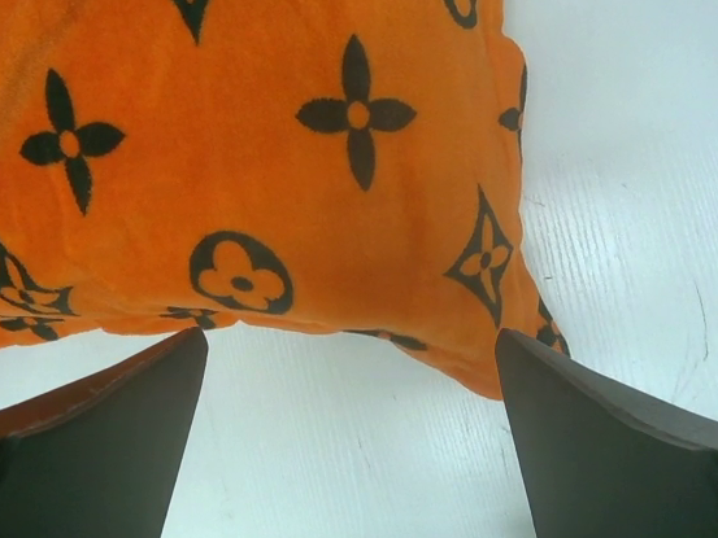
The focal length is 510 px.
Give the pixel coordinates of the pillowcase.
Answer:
[260, 158]

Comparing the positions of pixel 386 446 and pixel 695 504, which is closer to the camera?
pixel 695 504

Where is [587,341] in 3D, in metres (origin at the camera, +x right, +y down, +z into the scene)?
(0.153, 0.049, 0.339)

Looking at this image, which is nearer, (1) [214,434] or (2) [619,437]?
(2) [619,437]

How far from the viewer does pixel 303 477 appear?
1.298ft

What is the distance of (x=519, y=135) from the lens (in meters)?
0.334

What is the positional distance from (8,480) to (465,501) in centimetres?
35.4

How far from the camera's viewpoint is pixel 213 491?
417 millimetres

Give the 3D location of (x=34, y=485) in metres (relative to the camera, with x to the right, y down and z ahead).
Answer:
(-0.047, 0.031, 0.070)

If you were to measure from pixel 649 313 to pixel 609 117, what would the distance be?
12.9 cm

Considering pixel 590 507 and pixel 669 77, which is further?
pixel 669 77

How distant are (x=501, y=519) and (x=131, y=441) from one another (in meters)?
0.331

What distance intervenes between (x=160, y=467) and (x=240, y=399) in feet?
0.979

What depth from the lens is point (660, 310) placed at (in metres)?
0.326

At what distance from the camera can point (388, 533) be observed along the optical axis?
0.381 metres

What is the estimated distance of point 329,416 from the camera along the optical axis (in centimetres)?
38.7

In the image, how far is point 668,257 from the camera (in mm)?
323

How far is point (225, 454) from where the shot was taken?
0.412 metres
